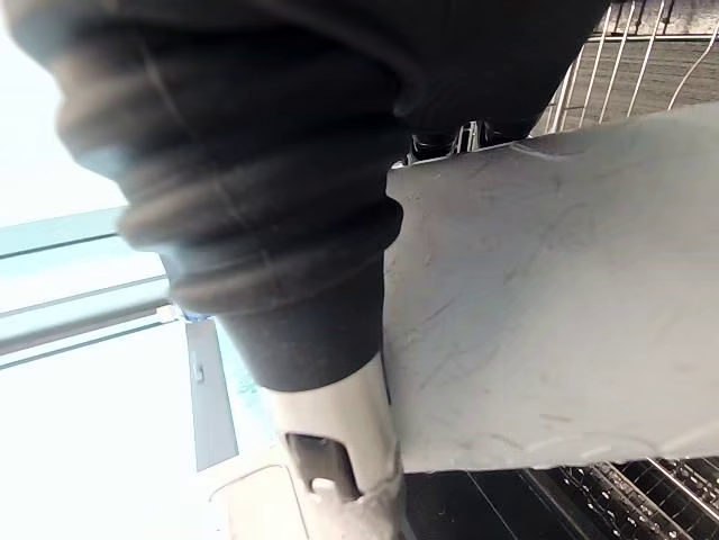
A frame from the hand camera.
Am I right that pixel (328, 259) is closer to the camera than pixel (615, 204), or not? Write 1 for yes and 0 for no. 1
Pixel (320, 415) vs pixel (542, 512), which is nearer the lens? pixel (320, 415)
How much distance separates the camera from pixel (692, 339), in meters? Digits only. 0.066
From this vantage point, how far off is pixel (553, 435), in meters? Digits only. 0.073
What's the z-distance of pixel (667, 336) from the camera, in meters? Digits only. 0.068
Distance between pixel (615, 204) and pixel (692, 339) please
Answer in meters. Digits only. 0.033
